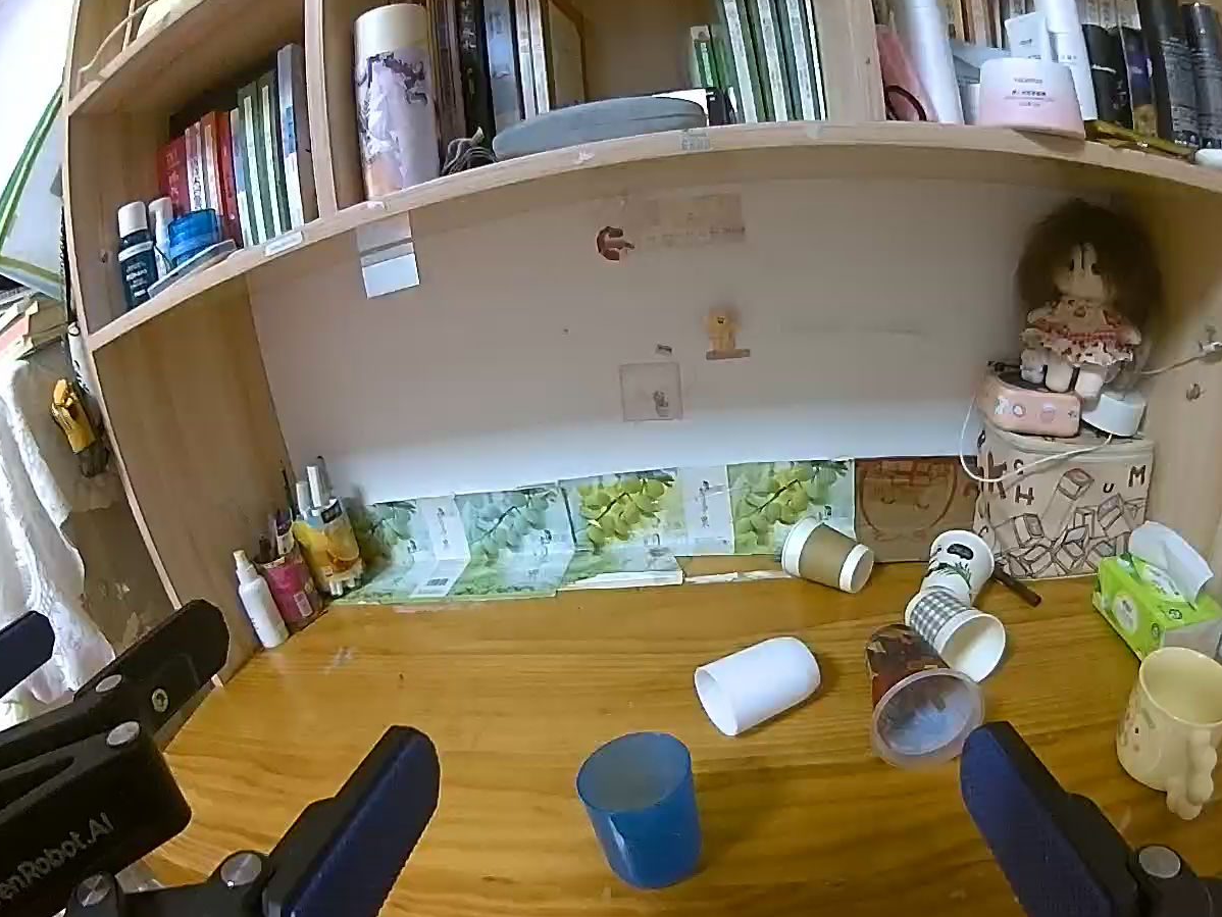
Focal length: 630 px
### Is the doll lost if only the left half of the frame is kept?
yes

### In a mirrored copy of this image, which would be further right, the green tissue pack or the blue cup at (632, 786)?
the blue cup

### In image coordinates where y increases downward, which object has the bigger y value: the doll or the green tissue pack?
the green tissue pack

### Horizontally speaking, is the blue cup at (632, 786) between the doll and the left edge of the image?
yes

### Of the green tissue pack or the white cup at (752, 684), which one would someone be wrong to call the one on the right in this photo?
the white cup

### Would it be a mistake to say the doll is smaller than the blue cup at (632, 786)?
yes

